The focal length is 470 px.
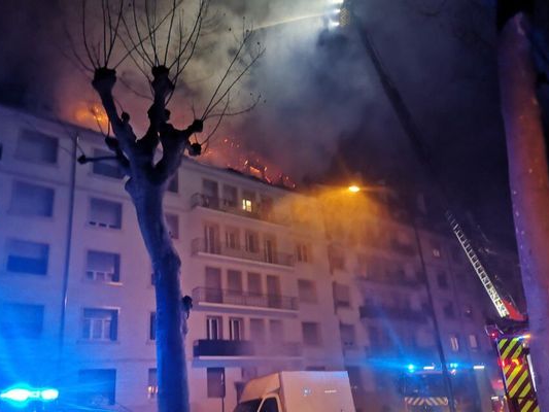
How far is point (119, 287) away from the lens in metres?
23.6

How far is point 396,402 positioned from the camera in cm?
3338

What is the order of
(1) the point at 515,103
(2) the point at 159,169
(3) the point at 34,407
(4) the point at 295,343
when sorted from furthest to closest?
(4) the point at 295,343
(3) the point at 34,407
(2) the point at 159,169
(1) the point at 515,103

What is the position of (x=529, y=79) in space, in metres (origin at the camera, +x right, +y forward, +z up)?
(1.98, 3.73, 0.98)

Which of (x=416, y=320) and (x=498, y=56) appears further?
(x=416, y=320)

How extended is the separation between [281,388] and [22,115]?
1911 cm

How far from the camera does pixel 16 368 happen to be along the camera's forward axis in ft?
63.5

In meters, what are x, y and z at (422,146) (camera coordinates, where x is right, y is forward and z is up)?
(5.61, 18.09, 2.24)

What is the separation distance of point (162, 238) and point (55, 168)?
18409mm

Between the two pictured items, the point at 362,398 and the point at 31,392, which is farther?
the point at 362,398

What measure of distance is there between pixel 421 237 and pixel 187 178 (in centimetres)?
2666

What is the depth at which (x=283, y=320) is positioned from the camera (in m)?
30.8

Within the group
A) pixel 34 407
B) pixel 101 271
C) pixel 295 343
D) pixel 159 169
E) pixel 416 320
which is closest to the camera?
pixel 159 169

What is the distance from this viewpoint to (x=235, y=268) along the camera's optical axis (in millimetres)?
29385

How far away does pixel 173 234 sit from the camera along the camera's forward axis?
27.2 metres

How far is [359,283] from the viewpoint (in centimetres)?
3709

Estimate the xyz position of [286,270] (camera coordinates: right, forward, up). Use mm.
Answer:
(836, 32406, -4401)

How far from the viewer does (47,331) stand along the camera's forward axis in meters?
20.5

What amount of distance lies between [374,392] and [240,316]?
39.2 ft

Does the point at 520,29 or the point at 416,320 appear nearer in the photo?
the point at 520,29

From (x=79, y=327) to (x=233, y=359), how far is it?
871 cm

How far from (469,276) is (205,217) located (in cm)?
3220

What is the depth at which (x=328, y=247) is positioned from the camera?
36.0m
